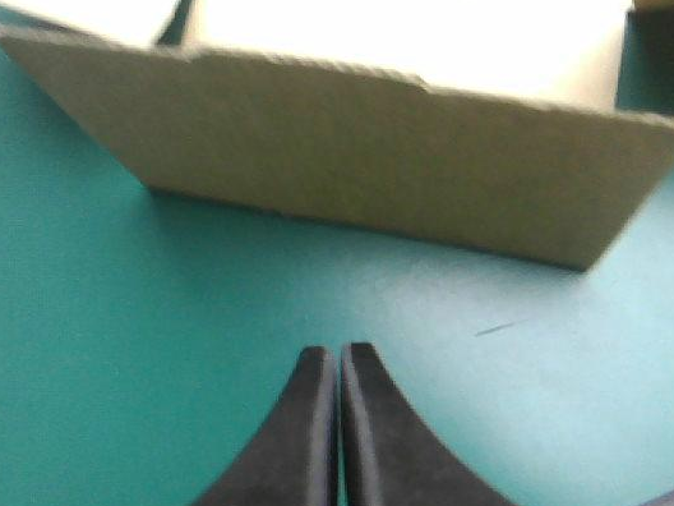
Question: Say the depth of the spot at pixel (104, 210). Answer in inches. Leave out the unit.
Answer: 10.4

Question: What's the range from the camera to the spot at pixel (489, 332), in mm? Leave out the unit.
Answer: 231

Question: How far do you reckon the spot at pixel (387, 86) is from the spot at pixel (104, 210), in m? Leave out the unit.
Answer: 0.163

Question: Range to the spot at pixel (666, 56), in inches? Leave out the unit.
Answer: 9.5

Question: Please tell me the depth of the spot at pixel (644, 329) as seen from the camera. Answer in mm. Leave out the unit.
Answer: 224

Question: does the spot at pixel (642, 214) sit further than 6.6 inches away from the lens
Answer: Yes

